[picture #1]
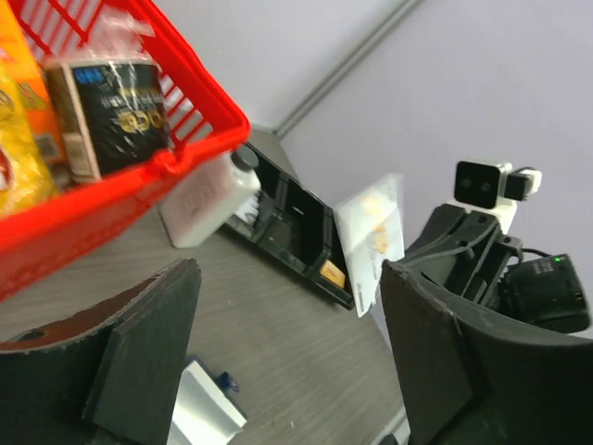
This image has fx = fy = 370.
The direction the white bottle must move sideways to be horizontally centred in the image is right.
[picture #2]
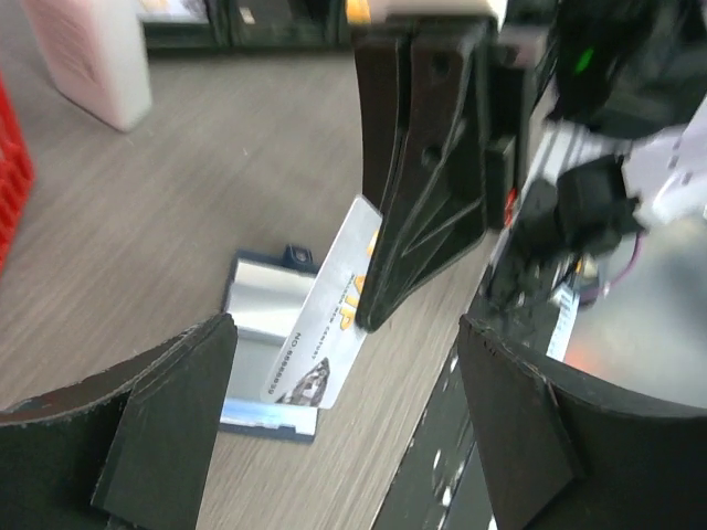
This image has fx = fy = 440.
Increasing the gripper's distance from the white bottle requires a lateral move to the right.
